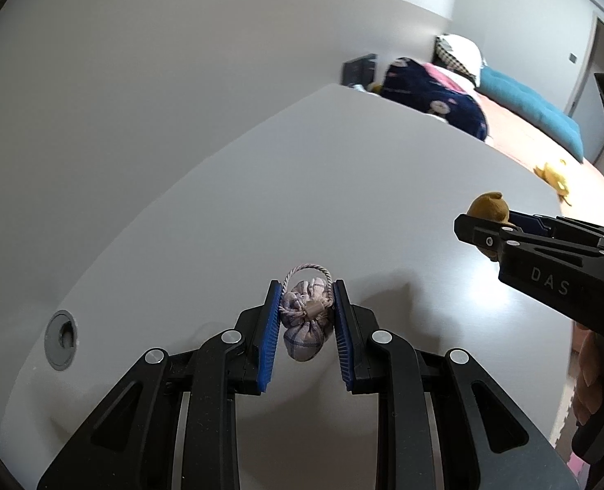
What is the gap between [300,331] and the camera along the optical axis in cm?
10.1

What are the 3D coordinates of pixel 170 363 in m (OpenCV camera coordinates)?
(-0.043, 0.039, 0.068)

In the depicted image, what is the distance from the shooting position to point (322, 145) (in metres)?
0.30

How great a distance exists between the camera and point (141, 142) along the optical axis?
0.664ft

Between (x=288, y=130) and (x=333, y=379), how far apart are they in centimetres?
30.7

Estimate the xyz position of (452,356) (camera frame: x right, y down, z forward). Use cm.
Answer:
(4.7, 3.6, 6.4)

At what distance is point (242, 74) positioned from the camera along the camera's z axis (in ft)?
0.86

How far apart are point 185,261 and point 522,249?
237 mm

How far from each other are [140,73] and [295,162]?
0.20 metres

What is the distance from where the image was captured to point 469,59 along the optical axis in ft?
3.55

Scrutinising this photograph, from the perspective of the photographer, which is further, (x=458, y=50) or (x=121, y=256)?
(x=458, y=50)

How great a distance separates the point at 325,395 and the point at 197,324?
0.11 meters

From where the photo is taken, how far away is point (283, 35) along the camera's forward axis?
265mm

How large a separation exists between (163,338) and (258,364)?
14.4cm

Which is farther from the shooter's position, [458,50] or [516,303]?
[458,50]

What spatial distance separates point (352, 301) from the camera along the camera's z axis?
19.1 centimetres

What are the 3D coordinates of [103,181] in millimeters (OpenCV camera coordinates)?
(-194, -59, 184)

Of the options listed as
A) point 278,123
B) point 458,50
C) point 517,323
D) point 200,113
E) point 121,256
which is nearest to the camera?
point 517,323

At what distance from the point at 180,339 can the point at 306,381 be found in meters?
0.10

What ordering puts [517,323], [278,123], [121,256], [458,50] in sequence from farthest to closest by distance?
[458,50] → [278,123] → [121,256] → [517,323]

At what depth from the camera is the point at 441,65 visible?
124.7cm

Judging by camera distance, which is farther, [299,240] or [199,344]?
[299,240]

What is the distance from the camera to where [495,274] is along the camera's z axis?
200mm
